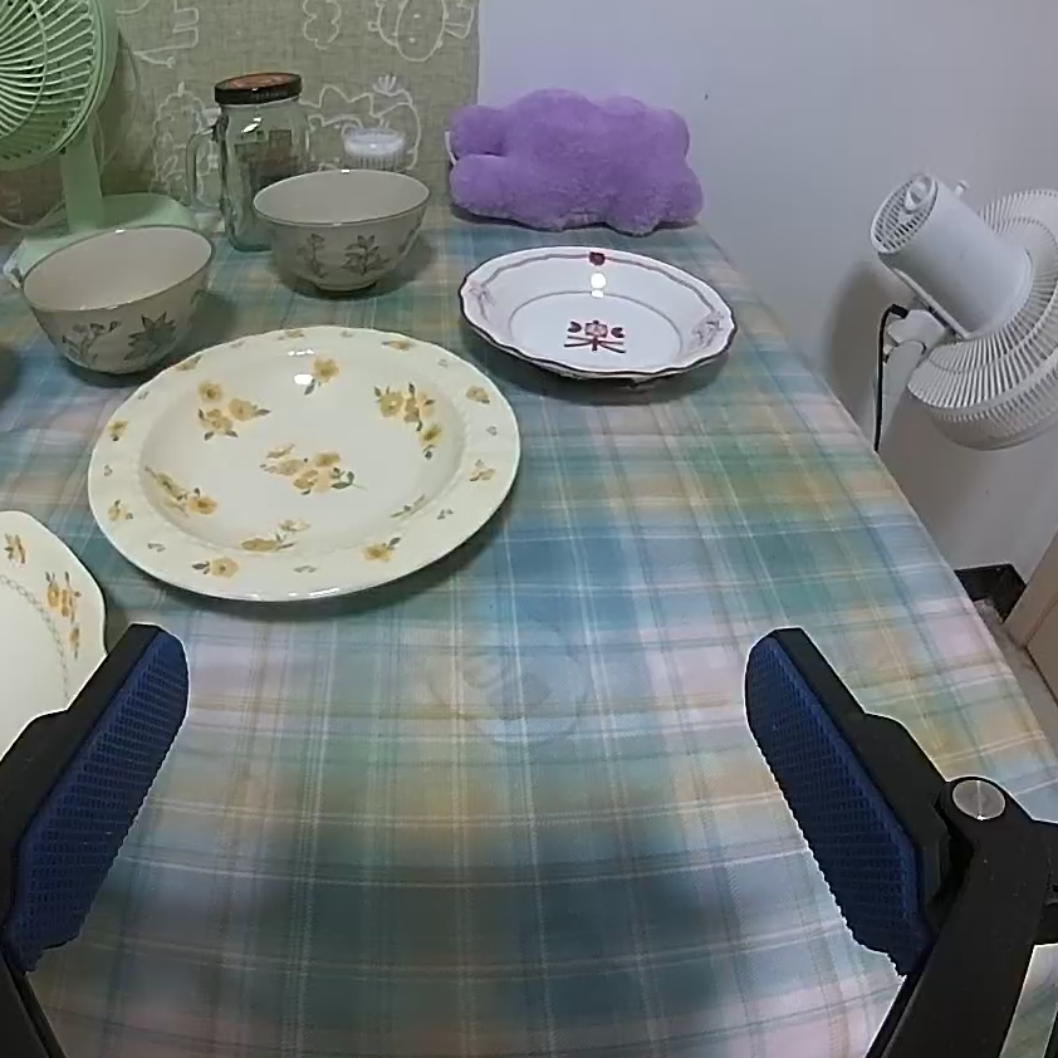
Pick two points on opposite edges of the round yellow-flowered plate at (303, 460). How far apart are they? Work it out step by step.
True size ≈ 20.5 cm
Opposite edges: (85, 487), (520, 442)
Size in pixels = √((520 - 85)² + (487 - 442)²) = 437 px
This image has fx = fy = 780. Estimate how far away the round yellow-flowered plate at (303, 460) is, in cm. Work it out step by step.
Distance = focal length · true size / size in pixels = 780 · 20.5 / 437 = 36.6 cm
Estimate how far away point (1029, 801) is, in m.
0.224
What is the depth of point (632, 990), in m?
0.188
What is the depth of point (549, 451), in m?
0.410
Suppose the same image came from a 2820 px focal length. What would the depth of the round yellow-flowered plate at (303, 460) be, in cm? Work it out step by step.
Distance = focal length · true size / size in pixels = 2820 · 20.5 / 437 = 132.3 cm
